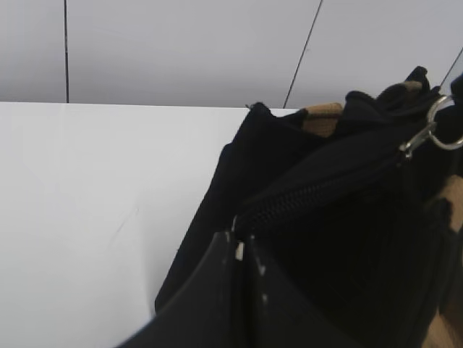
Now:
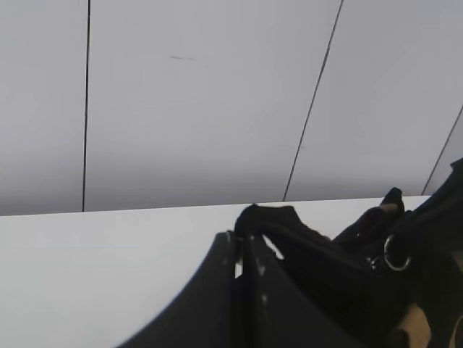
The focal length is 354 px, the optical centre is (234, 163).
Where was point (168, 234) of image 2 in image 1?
[159, 131]
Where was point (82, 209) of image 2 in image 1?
[64, 105]
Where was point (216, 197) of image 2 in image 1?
[211, 102]
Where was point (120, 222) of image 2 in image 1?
[106, 116]
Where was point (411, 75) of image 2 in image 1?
out of view
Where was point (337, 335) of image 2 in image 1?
on the gripper
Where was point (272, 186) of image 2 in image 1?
[271, 94]
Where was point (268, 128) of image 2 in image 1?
[271, 23]
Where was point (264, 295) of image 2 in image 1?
on the gripper
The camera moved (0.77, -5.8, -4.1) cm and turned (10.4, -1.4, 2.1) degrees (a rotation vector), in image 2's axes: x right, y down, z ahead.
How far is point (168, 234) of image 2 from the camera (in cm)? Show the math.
Same point in image 1: (159, 131)
Lens distortion: small
Without the rotation = (159, 131) rotated by (-10.4, 1.4, -2.1) degrees = (168, 198)
Parallax in y = 198 − 234 = -36 px
Pixels from centre = 198 − 163 = 35 px
Depth = (focal length × move down − pixels from centre × move ahead) / parallax = (354 × (-5.8) − 35 × (-4.1)) / (-36) = (-2053.2 − (-143.5)) / (-36) = -1909.7 / (-36) = 53.0 cm
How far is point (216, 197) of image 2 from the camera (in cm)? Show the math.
Same point in image 1: (211, 102)
Lens distortion: small
Without the rotation = (211, 102) rotated by (-10.4, 1.4, -2.1) degrees = (219, 168)
Parallax in y = 168 − 197 = -29 px
Pixels from centre = 168 − 163 = 5 px
Depth = (focal length × move down − pixels from centre × move ahead) / parallax = (354 × (-5.8) − 5 × (-4.1)) / (-29) = (-2053.2 − (-20.5)) / (-29) = -2032.7 / (-29) = 70.1 cm
